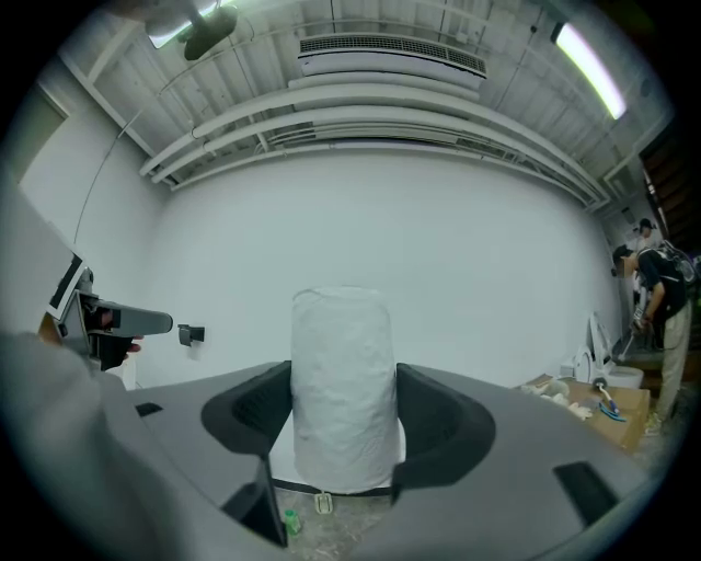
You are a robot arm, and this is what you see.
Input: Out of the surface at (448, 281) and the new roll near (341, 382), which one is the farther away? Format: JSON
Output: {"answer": "surface at (448, 281)"}
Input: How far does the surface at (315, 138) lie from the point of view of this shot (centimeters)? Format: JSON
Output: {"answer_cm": 111.9}
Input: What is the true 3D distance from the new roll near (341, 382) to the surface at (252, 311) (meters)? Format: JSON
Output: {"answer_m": 1.031}
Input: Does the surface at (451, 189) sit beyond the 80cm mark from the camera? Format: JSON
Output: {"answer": true}
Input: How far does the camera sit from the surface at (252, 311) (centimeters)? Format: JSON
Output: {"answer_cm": 90.8}
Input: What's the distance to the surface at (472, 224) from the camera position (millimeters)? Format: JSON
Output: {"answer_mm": 995}
